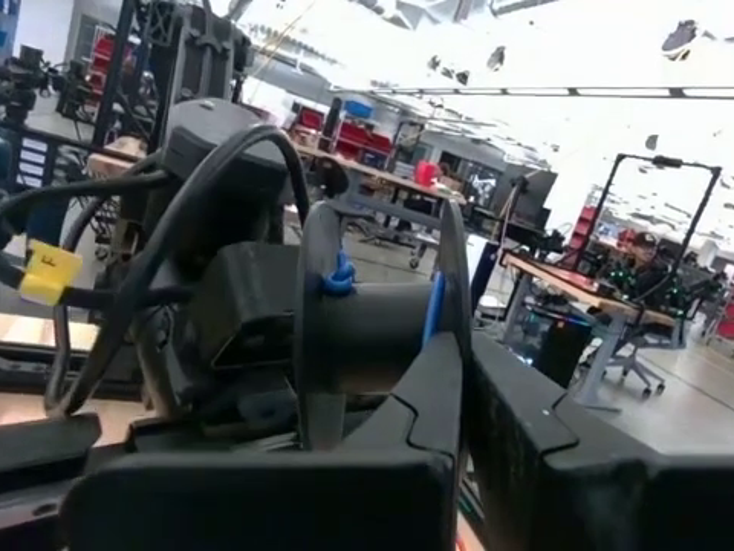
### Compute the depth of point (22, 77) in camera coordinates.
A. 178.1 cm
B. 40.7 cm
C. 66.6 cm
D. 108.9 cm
A

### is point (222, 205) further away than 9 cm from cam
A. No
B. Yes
B

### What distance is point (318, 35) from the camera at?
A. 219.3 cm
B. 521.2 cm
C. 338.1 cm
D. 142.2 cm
B

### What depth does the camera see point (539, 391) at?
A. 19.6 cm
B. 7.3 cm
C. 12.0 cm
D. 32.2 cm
B

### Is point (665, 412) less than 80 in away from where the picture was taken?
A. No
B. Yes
A

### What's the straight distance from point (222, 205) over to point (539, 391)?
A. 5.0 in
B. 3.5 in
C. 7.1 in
C

